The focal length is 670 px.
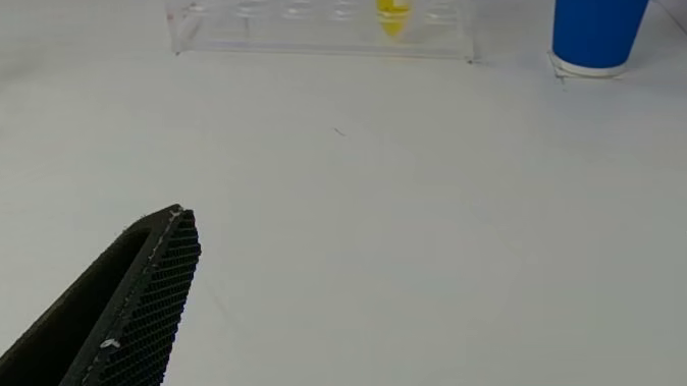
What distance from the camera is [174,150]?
0.419 meters

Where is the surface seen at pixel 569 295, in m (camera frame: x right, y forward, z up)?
(0.108, 0.306, -0.049)

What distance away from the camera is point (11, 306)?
310 mm

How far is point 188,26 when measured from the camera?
1.807 ft

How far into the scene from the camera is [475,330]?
0.290 metres

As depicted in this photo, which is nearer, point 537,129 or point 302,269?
point 302,269

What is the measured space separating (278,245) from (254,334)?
61 millimetres

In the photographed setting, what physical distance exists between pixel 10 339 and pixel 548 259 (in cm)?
25.2

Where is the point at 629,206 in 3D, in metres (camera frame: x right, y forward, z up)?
(0.162, 0.365, -0.007)

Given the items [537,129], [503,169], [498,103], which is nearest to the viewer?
[503,169]

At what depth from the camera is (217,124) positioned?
0.446 m

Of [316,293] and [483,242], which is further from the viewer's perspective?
[483,242]

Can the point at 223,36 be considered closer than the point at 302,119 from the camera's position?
No

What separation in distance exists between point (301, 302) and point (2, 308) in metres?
0.134

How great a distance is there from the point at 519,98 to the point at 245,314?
0.892 feet

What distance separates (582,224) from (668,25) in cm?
33.5

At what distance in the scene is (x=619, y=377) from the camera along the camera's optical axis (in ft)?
0.871

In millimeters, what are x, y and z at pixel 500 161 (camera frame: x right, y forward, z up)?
(97, 405, 19)

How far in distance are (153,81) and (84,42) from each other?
101mm

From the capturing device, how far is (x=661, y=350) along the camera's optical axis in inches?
10.89

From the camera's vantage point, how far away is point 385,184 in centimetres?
38.5

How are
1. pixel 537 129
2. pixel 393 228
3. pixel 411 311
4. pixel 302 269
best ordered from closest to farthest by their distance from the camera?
pixel 411 311 < pixel 302 269 < pixel 393 228 < pixel 537 129

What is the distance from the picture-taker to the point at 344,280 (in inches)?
12.57
